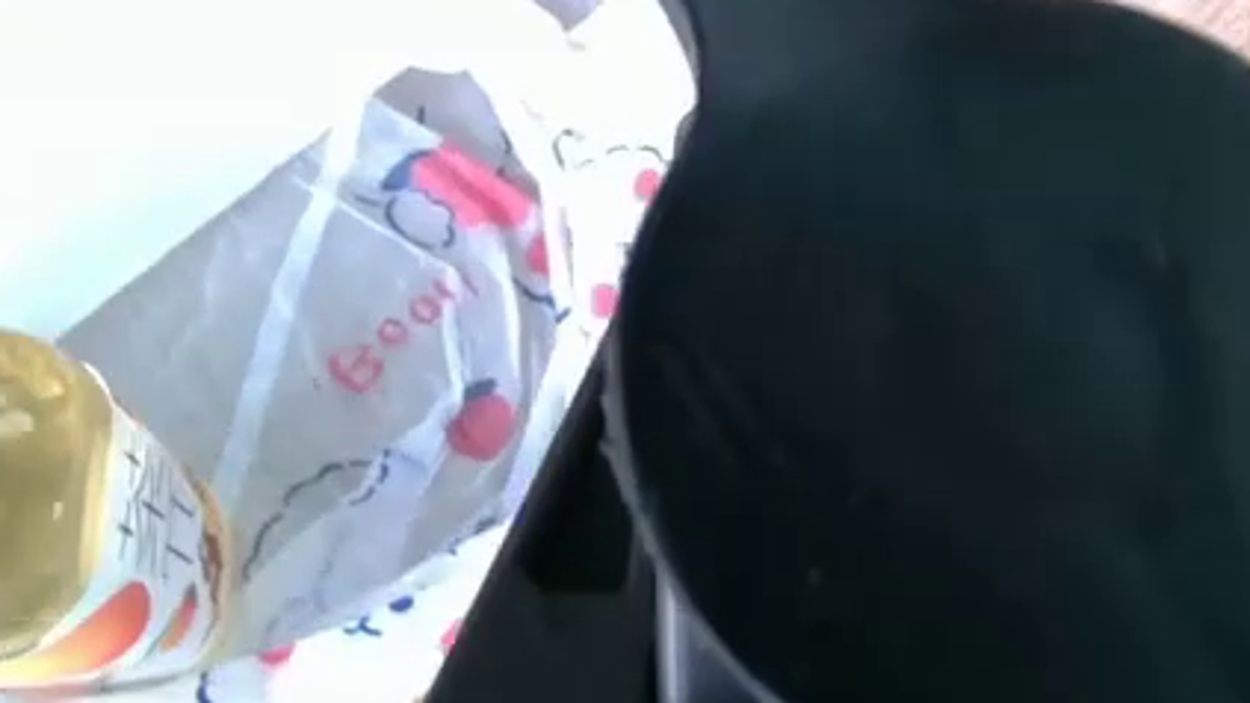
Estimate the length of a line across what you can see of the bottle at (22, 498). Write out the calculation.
Real size ≈ 7.3 cm
Endpoints: (22, 335), (22, 686)
Apparent size = 686 − 335 = 351 px
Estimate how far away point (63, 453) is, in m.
0.183
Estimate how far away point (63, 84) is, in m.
0.284
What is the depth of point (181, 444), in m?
0.316
